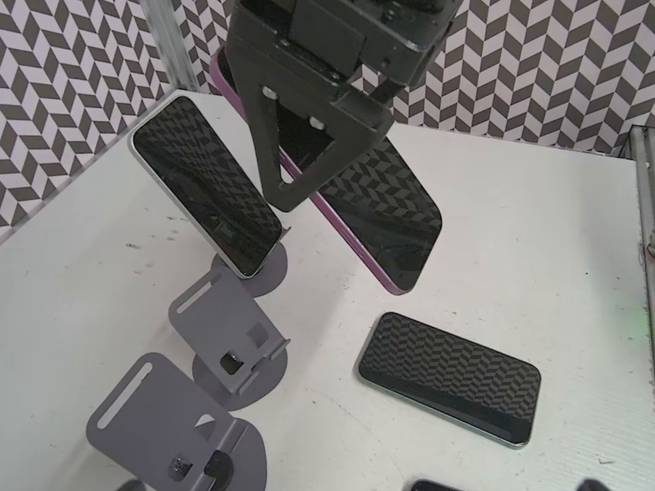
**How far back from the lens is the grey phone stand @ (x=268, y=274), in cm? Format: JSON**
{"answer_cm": 45.6}

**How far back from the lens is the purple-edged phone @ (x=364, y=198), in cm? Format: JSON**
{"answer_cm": 23.1}

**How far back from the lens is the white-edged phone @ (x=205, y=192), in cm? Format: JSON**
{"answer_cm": 37.7}

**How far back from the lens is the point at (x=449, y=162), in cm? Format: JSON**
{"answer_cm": 54.2}

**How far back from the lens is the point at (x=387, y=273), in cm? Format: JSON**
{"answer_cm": 22.3}

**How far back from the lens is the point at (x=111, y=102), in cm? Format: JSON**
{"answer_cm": 67.5}

